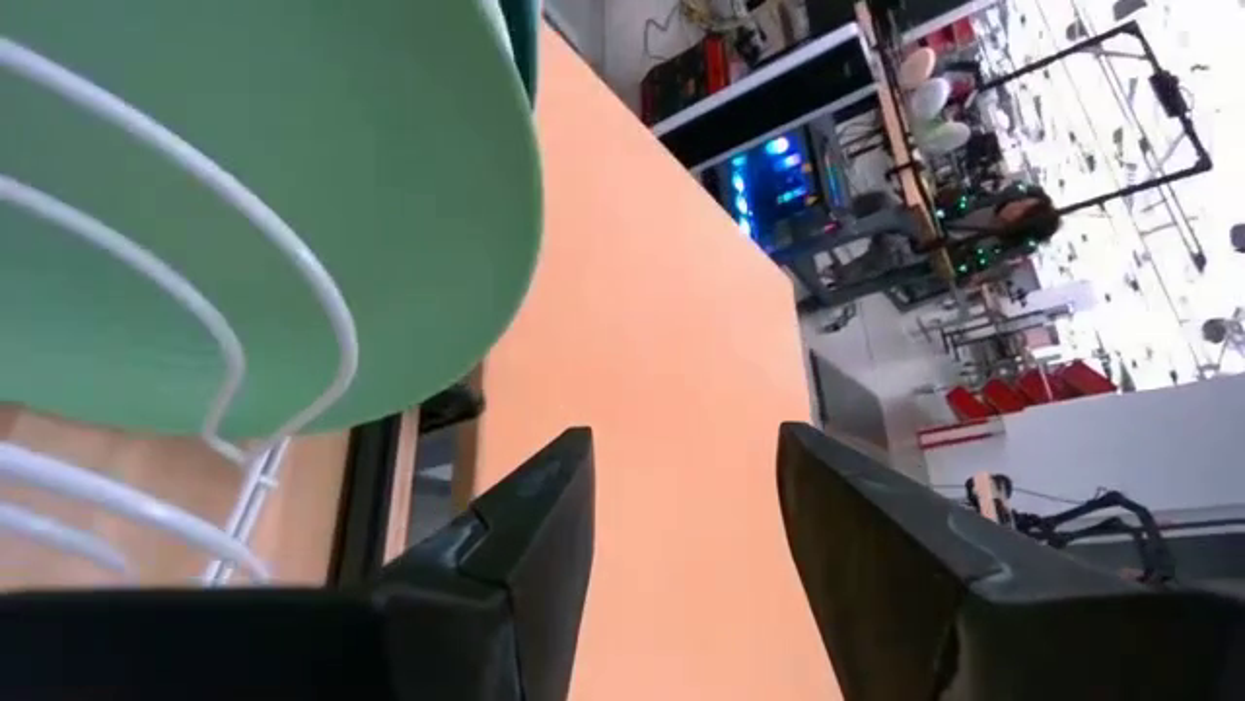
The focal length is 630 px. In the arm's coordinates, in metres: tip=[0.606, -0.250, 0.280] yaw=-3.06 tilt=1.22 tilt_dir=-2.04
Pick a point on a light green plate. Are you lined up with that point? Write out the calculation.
Light green plate: at (353, 104)
Going straight down, the gripper lands at: (65, 610)
Gap right in the picture ≈ -0.045 m (measured in the arm's xy plane; from this camera angle, the point appears right of the landing spot)
Gap up in the picture ≈ 0.094 m
Picture right, in the arm's axes = (cos(yaw), sin(yaw)) = (cos(-3.06), sin(-3.06)) = (-0.997, -0.082)
Picture up, in the arm's axes = (-sin(yaw), cos(yaw)) = (0.082, -0.997)
Move = gap right × picture right + gap up × picture up = -0.045 × (-0.997, -0.082) + 0.094 × (0.082, -0.997) = (0.053, -0.090) m
Goal = tip + move = (0.606, -0.250) + (0.053, -0.090) = (0.659, -0.340) m
Length of the move = √(0.053² + (-0.090)²) = 0.104 m
Lined up (within 0.02 m)? 0.104 ≥ 0.02, so no
